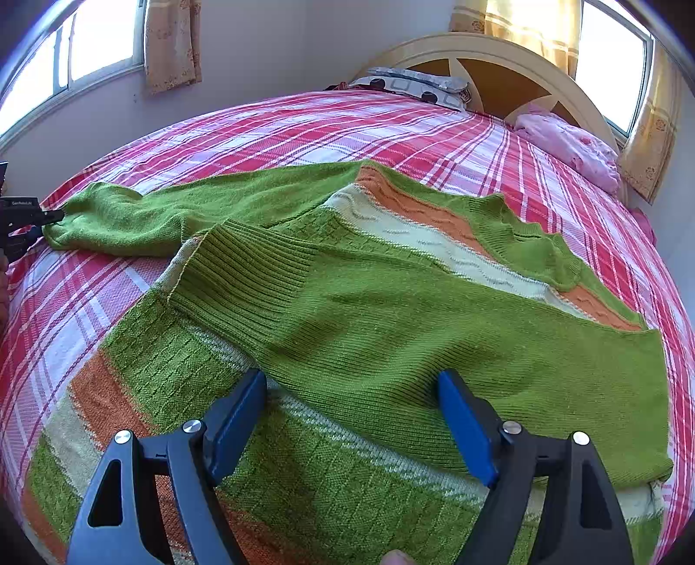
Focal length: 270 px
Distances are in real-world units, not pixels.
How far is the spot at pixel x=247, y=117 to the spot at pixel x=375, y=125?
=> 27.4 centimetres
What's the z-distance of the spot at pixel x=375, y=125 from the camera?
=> 40.8 centimetres
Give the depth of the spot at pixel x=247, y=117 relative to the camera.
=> 44.0 centimetres
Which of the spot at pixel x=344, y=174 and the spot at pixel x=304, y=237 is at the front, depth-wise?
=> the spot at pixel x=304, y=237
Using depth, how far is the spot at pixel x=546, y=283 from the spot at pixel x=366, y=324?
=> 15.0 centimetres
